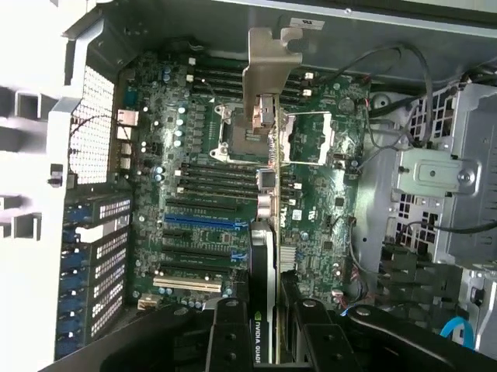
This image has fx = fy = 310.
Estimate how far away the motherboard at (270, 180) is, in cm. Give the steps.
True size ≈ 29.4 cm
Endpoints: (128, 179), (357, 182)
Apparent size = √((357 − 128)² + (182 − 179)²) = 229 px
Depth = focal length × true size ÷ apparent size = 310 × 29.4 ÷ 229 = 39.8 cm
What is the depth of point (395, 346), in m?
0.088
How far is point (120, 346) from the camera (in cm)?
8.1
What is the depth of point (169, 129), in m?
0.385
